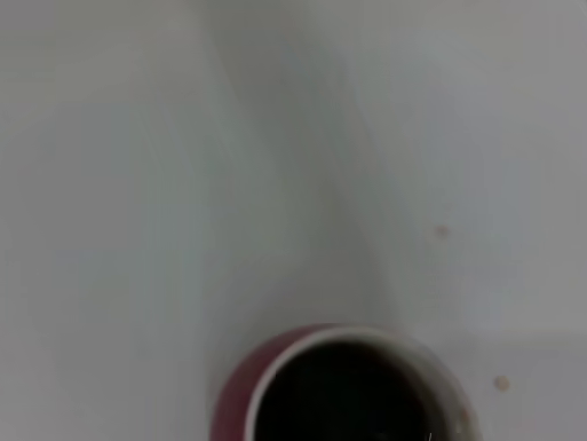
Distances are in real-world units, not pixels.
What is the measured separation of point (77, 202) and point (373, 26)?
17.9 centimetres

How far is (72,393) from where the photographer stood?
0.29 metres

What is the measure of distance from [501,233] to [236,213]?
0.13 metres

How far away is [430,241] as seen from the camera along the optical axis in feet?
1.12

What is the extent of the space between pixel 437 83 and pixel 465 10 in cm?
4.9

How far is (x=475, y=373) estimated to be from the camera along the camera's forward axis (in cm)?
32.5

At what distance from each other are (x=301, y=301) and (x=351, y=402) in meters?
0.05

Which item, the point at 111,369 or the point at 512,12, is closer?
the point at 111,369

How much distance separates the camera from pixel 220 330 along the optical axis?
0.31 m

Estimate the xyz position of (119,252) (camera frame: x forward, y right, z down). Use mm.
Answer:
(311, -78, 14)

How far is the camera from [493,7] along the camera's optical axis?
1.281 ft

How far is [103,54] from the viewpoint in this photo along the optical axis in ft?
1.11

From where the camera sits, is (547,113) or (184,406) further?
(547,113)

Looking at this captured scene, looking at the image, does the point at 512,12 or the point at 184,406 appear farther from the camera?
the point at 512,12

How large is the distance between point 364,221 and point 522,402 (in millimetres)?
112

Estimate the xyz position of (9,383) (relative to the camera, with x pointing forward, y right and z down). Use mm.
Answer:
(286, -117, 67)

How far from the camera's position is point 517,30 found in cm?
38.9

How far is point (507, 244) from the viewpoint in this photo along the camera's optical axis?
0.35 m

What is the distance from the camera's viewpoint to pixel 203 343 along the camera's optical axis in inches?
12.04

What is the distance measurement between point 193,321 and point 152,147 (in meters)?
0.09

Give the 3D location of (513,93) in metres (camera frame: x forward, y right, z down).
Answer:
(0.376, 0.117, -0.068)
